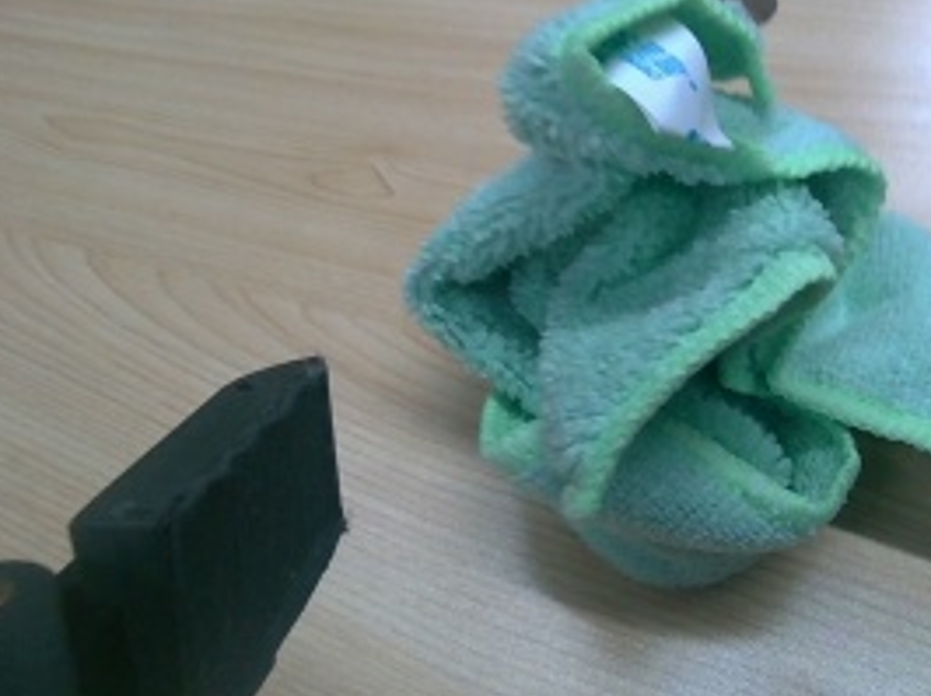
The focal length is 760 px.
How wide is the towel at (677, 288) where the fingers would close on it? Tell me briefly. About 8.5 centimetres, judging by the image.
For this image, determine the depth of the towel at (677, 288). Tell me briefly. 12.7 centimetres, roughly.
what depth is the small white tag at
Tell me briefly. I'd estimate 11.3 centimetres.
